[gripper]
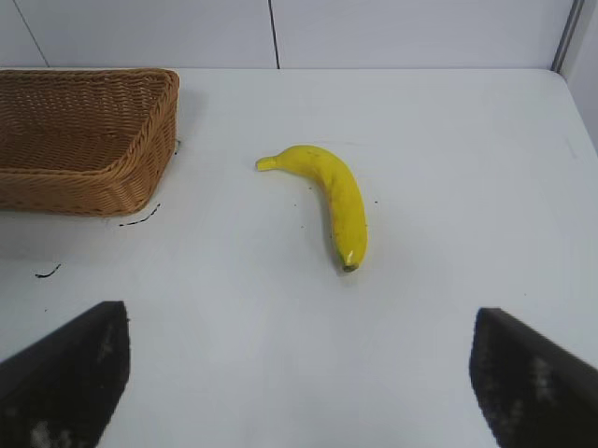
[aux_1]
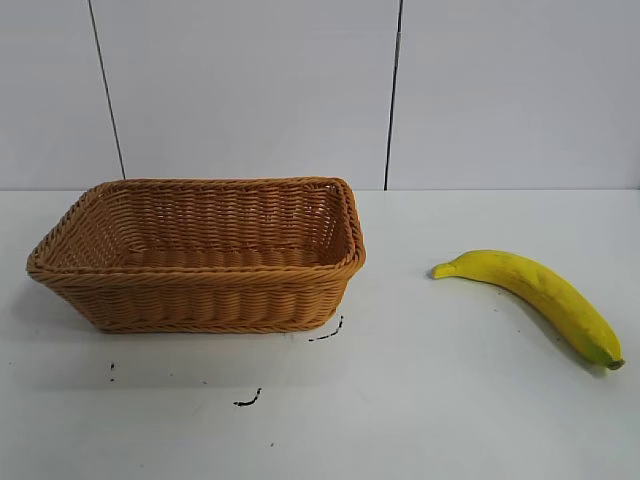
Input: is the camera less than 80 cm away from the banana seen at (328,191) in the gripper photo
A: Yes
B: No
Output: A
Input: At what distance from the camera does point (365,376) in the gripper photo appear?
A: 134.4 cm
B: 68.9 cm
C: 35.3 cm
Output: C
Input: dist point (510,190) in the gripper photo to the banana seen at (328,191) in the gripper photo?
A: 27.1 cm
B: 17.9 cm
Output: B
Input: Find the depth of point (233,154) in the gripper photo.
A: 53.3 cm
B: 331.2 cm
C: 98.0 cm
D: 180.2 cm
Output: A
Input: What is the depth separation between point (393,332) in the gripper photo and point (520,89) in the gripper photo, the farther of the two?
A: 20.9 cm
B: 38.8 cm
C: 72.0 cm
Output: A
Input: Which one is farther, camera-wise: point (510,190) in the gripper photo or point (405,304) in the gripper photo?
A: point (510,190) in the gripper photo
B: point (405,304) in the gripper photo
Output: A
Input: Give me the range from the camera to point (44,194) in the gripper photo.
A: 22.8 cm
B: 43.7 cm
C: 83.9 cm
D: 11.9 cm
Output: B
